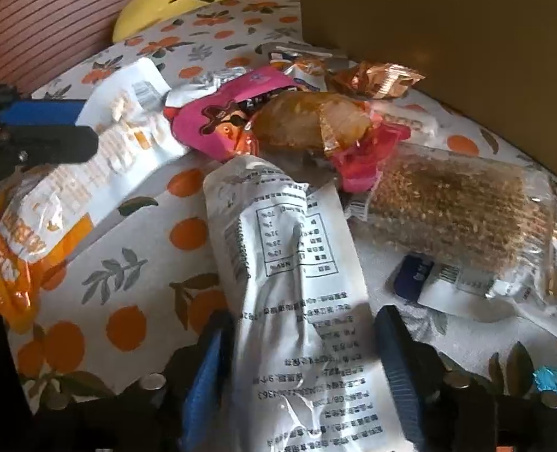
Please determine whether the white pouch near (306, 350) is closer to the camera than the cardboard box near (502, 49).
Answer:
Yes
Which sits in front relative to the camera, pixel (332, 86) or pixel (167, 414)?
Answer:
pixel (167, 414)
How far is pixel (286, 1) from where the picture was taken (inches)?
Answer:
13.8
